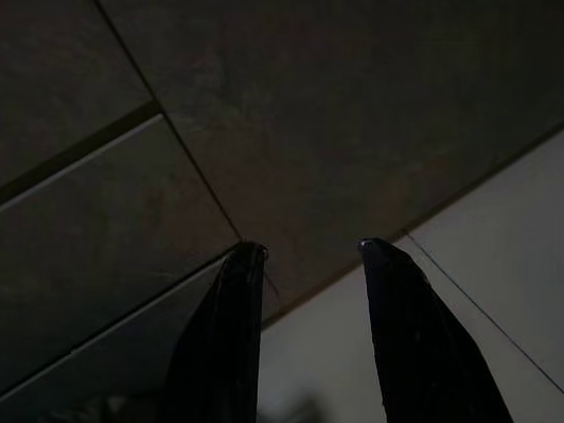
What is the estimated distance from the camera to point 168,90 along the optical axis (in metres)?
0.397

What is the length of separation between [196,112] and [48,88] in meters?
0.135

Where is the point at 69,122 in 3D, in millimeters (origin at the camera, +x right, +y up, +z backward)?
(-186, 78, -370)

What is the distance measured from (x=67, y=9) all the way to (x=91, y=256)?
0.278m

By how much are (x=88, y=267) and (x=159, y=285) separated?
11.2 centimetres

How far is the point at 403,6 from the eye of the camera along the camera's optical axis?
1.535 feet

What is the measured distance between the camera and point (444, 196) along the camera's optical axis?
2.805 ft

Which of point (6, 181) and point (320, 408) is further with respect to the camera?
point (320, 408)

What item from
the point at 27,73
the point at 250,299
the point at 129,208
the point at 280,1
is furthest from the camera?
the point at 129,208

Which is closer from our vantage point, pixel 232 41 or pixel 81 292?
pixel 232 41

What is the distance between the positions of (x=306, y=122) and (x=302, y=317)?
0.486 m

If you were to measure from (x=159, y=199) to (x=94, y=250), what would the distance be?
9.5 cm

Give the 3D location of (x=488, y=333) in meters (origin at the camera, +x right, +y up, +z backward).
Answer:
(0.371, -0.219, -0.778)

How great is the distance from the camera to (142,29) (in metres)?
0.347

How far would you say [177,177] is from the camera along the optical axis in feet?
1.559

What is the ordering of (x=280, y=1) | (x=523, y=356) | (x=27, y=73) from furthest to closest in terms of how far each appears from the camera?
(x=523, y=356), (x=280, y=1), (x=27, y=73)

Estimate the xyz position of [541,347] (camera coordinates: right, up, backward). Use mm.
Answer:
(448, -235, -746)

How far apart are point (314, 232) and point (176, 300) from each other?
9.47 inches

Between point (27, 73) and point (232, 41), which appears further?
point (232, 41)

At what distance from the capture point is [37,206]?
41.1cm

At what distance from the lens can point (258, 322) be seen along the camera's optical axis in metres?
0.092

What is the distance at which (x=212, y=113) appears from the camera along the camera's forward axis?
0.441 m

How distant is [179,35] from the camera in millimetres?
366
